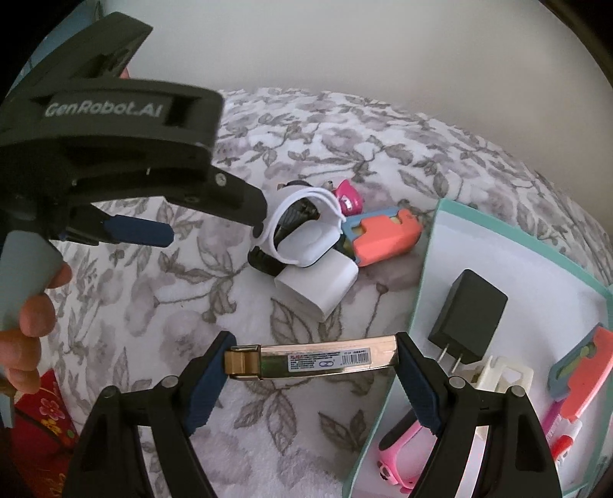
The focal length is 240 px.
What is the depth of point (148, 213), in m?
0.25
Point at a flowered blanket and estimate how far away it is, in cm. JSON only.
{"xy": [151, 379], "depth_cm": 14.6}
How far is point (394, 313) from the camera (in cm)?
16.1
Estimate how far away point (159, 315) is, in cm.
17.5
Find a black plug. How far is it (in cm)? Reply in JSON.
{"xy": [469, 316], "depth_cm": 12.2}
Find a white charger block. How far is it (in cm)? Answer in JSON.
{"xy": [318, 291], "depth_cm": 14.7}
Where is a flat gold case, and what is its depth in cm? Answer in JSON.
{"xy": [312, 358], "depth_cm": 9.8}
